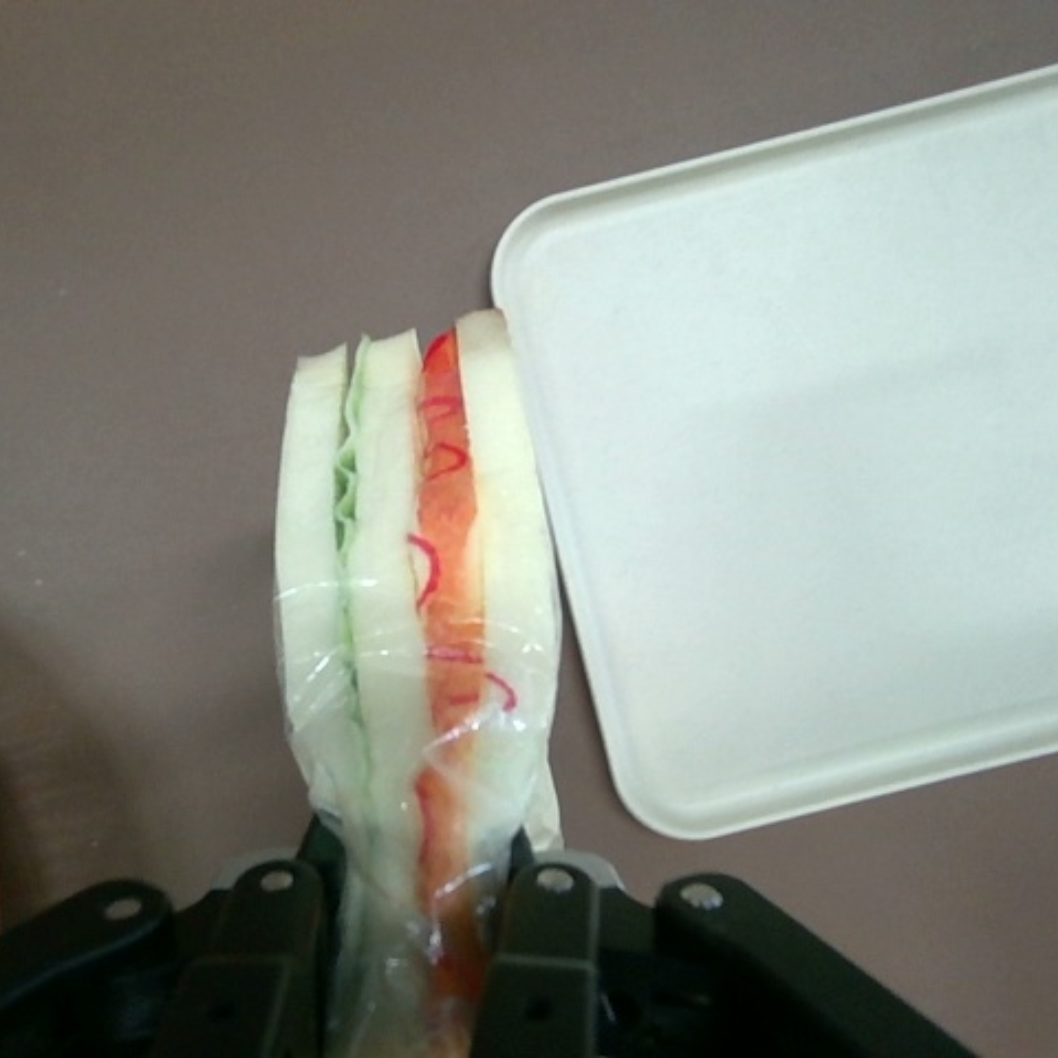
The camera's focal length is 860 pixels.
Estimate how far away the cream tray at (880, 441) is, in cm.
35.3
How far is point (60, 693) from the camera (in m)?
0.359
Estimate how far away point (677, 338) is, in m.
0.346
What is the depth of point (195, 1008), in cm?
8.6
